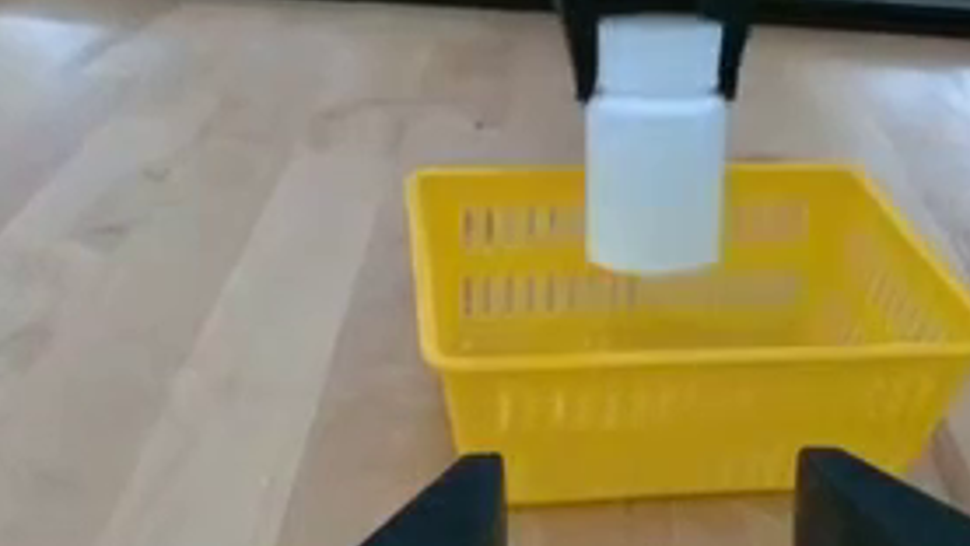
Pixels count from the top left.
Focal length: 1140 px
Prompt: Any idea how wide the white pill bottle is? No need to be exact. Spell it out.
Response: forty millimetres

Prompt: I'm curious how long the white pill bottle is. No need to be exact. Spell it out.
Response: seventy-four millimetres

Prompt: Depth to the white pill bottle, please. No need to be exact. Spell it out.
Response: three hundred twenty-four millimetres

